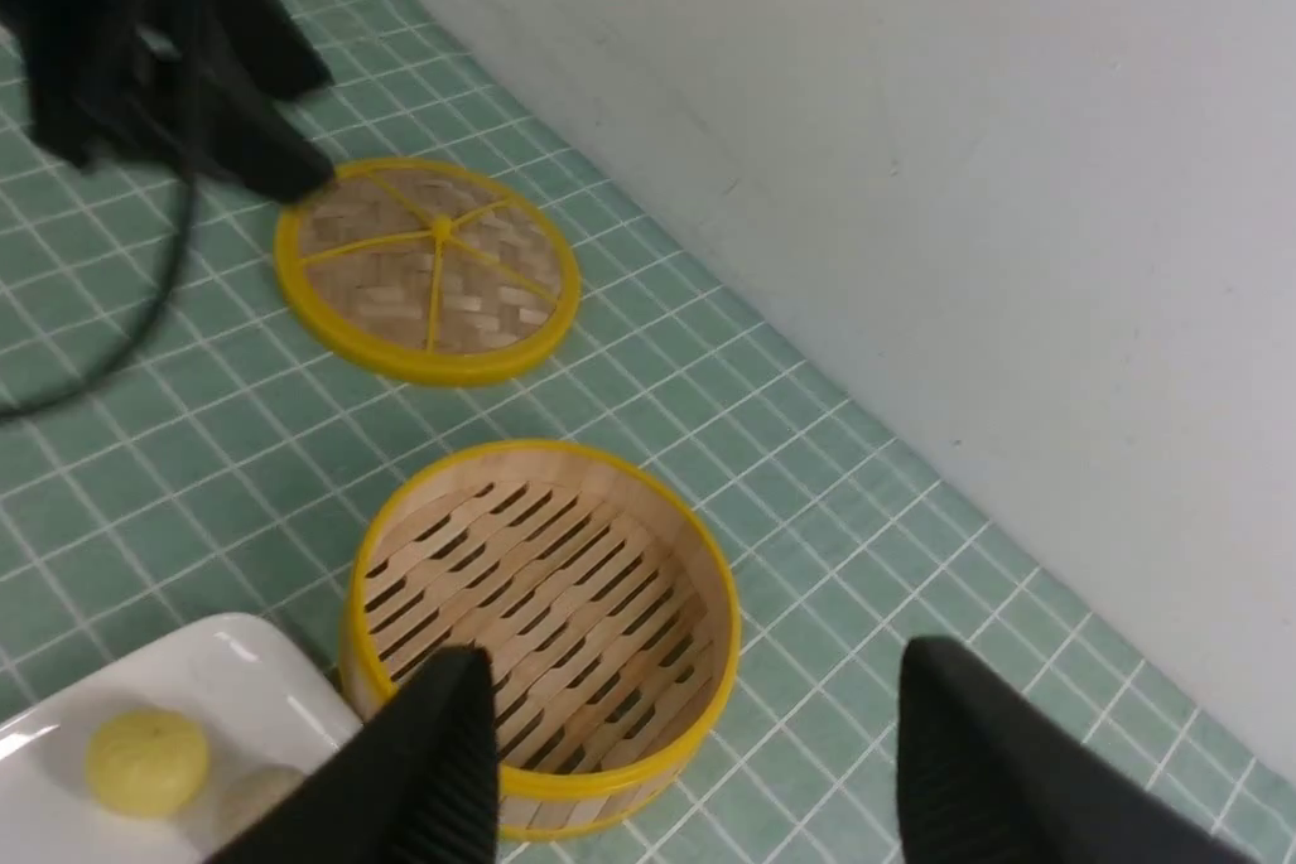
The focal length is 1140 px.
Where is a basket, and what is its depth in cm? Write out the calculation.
Pixel: (539, 556)
Opposite edges: (390, 498), (694, 752)
Apparent size = √((694 - 390)² + (752 - 498)²) = 396 px
Real size ≈ 22.2 cm
Distance from the camera = focal length · real size / apparent size = 1140 · 22.2 / 396 = 63.9 cm
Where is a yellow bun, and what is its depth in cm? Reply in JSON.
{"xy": [147, 748], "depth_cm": 54.6}
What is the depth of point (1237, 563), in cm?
76.6
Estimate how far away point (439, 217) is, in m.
0.884
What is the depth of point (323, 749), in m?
0.602
